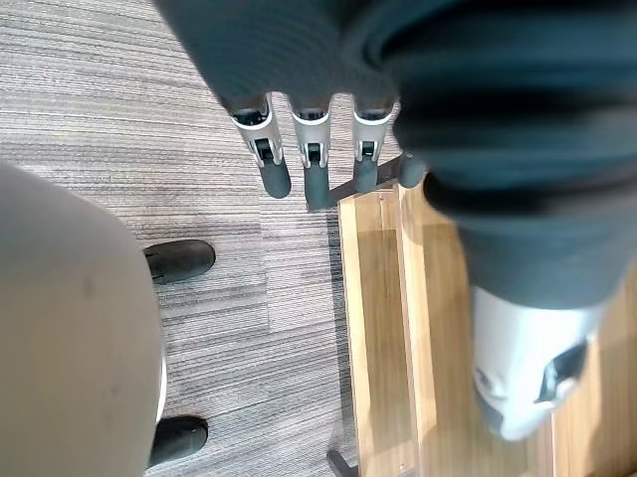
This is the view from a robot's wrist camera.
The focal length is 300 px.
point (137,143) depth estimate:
18.4 inches
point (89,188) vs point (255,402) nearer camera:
point (89,188)
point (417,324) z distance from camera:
14.4 inches
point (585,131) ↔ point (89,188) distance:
22.1 inches
